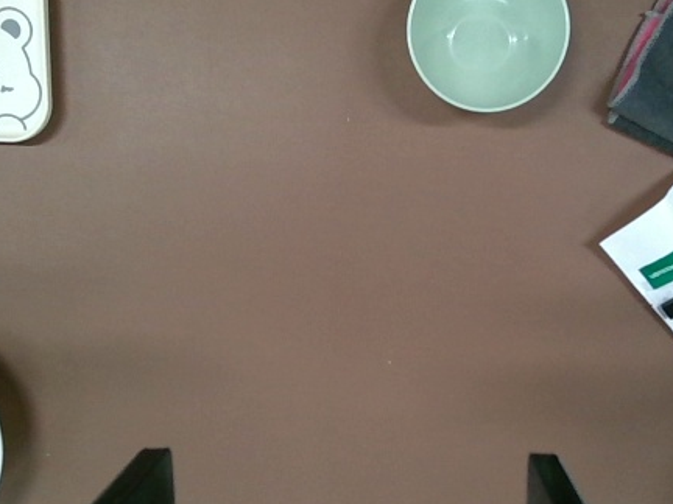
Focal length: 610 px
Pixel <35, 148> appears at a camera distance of 54.6 cm.
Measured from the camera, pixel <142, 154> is 53.6 cm away.
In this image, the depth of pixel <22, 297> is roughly 56.7 cm.
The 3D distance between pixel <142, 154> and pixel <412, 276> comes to 25.5 cm.
